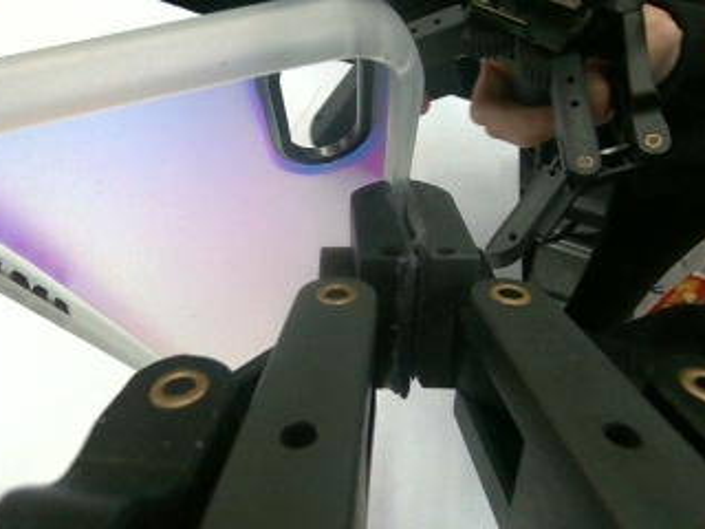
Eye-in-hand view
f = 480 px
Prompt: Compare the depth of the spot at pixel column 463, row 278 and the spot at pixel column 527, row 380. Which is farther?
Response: the spot at pixel column 463, row 278

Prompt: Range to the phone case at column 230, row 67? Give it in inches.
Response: 3.1 in

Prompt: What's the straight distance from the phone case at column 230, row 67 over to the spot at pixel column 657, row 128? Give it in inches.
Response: 6.1 in

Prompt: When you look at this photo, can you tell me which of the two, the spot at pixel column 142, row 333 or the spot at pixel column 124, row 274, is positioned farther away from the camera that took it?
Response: the spot at pixel column 142, row 333

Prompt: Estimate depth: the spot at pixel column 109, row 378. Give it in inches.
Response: 9.3 in

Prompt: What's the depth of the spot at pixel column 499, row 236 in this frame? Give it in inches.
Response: 6.7 in

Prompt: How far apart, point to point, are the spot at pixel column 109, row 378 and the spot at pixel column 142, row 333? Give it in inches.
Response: 3.2 in

